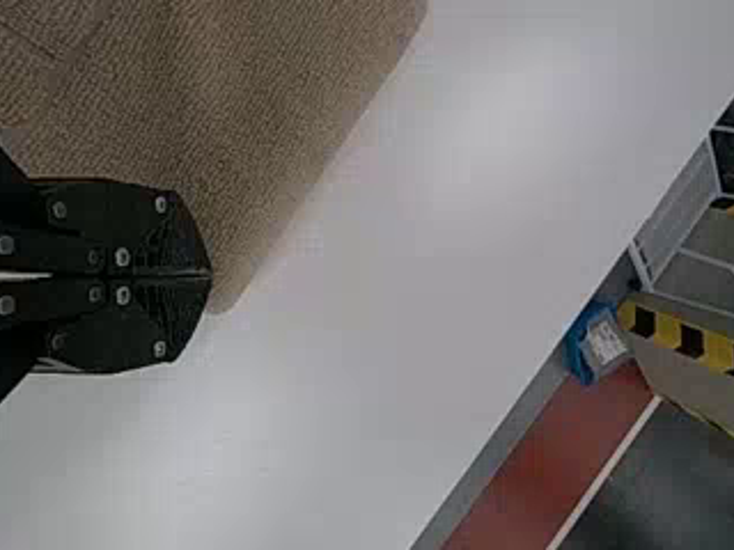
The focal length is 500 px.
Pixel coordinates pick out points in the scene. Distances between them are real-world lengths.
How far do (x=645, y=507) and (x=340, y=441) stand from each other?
3438 millimetres

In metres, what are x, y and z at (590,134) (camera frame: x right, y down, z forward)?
(0.175, -0.110, 0.384)

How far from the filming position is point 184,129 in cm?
19.8

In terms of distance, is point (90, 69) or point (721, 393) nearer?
point (90, 69)

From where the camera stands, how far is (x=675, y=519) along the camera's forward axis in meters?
3.360

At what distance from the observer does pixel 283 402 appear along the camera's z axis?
1.011 ft

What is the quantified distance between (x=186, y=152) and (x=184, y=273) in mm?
53

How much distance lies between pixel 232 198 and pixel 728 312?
2094 mm

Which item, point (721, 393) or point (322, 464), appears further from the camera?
point (721, 393)

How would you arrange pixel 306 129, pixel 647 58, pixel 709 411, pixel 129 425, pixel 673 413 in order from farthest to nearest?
pixel 673 413
pixel 709 411
pixel 647 58
pixel 129 425
pixel 306 129

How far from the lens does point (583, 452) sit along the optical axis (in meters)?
2.373

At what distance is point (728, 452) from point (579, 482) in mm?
1932

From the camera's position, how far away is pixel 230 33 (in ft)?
0.639

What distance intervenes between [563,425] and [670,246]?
2.905 feet

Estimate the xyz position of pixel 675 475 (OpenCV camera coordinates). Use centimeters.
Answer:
(196.3, 127.9, 311.0)

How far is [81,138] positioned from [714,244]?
2400mm

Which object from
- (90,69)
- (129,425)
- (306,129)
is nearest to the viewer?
(90,69)

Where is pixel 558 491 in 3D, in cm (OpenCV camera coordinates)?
(91.8, 104.0, 236.0)

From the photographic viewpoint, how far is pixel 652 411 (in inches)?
103.14

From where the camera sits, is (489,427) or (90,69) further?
(489,427)

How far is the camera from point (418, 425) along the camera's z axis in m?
0.382

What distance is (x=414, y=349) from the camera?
35.4 centimetres

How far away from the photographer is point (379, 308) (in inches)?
12.79
